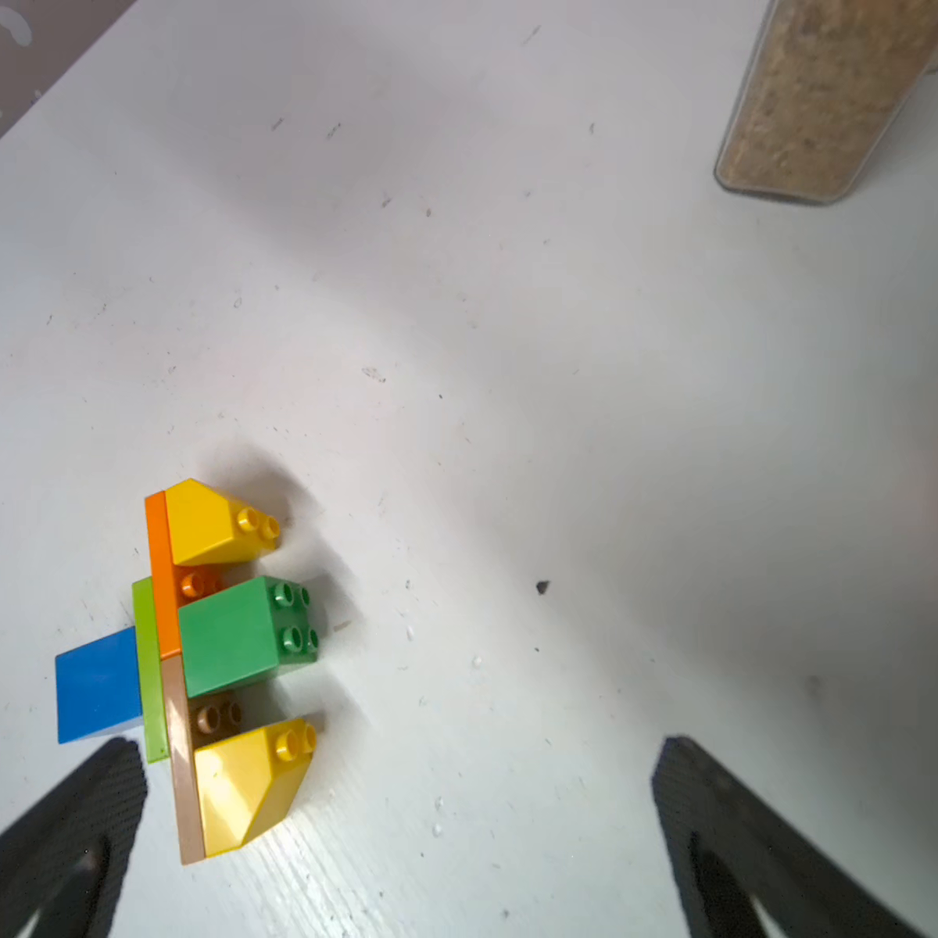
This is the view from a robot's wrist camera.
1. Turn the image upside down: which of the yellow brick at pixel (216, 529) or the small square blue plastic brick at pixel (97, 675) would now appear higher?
The small square blue plastic brick
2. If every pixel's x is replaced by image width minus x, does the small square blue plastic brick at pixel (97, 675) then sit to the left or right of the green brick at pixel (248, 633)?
Right
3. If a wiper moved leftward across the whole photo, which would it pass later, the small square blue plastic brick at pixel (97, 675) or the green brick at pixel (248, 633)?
The small square blue plastic brick
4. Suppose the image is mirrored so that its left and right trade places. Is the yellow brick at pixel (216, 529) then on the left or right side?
Right
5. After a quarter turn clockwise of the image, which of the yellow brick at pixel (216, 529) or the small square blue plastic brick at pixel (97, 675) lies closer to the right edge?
The yellow brick
